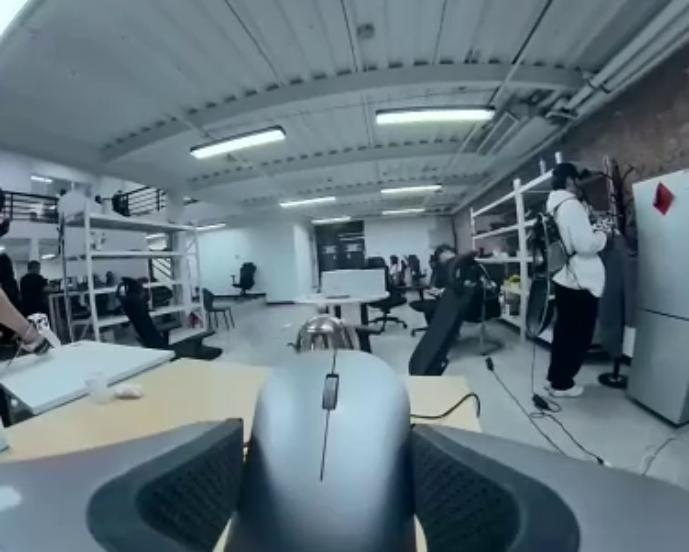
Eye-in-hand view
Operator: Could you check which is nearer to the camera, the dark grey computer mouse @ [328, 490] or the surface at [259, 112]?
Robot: the dark grey computer mouse @ [328, 490]
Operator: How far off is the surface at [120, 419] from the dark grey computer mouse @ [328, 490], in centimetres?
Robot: 73.0 centimetres
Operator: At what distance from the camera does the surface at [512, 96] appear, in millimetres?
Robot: 2569 millimetres
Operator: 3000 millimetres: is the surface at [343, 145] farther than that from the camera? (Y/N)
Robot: Y
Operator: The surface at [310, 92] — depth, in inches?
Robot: 92.5 inches
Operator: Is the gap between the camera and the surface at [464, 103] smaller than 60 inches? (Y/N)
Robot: N
